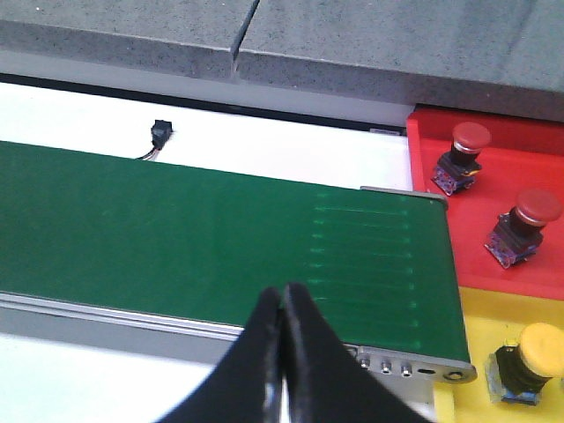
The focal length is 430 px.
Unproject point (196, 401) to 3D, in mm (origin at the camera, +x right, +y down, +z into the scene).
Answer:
(-12, 30, 66)

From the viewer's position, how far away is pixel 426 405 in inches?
13.30

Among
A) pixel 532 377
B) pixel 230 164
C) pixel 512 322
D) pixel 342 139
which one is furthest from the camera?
pixel 342 139

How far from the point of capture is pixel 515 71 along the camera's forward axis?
495 mm

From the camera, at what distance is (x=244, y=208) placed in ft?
1.214

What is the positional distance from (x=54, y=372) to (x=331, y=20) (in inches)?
19.16

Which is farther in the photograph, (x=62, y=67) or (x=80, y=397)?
(x=62, y=67)

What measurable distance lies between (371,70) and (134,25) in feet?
0.926

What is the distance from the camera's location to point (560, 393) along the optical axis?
0.348 meters

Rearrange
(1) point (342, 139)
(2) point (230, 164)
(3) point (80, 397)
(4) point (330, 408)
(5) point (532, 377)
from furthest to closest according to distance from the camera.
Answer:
(1) point (342, 139), (2) point (230, 164), (3) point (80, 397), (5) point (532, 377), (4) point (330, 408)

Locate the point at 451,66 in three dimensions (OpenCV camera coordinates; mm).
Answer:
(195, -152, 495)

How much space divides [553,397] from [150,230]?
0.348 meters

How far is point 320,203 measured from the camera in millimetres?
380

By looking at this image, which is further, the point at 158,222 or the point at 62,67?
the point at 62,67

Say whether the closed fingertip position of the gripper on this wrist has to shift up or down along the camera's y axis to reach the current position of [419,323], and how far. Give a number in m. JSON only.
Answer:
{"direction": "down", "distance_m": 0.055}

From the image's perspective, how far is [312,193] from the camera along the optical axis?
0.386m

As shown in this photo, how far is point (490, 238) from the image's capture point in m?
0.430

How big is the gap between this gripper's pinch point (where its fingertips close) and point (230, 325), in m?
0.195

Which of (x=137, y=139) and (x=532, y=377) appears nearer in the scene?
(x=532, y=377)

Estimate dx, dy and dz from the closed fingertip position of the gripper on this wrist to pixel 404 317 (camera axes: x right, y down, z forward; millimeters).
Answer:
(87, 51, 196)

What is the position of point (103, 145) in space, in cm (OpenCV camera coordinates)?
(-20.8, -6.6, 51.8)

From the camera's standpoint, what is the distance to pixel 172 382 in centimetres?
34.1

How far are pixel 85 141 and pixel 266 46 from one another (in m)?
0.242

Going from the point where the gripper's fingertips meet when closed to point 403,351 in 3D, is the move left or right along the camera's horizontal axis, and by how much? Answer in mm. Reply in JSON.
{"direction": "right", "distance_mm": 81}

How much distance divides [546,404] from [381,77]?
34.8 cm

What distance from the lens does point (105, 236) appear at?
0.343 m

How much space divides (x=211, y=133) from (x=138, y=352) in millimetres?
284
